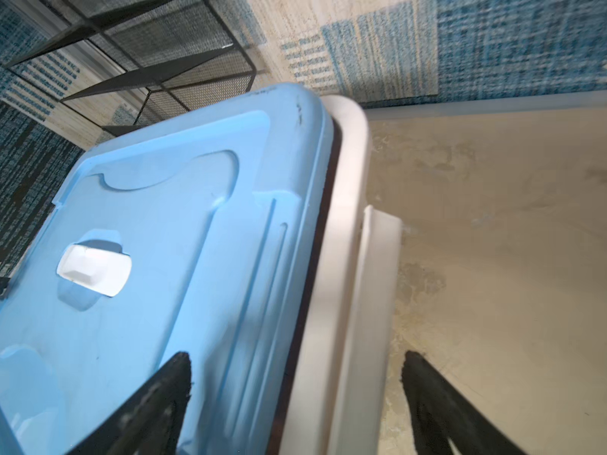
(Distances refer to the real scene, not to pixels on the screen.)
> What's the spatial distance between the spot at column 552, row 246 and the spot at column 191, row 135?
29.2 centimeters.
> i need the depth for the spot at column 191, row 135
17.6 centimeters.
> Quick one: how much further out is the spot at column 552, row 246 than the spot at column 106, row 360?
8.2 centimeters.
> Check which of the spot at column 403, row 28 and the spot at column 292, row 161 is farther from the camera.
The spot at column 403, row 28.
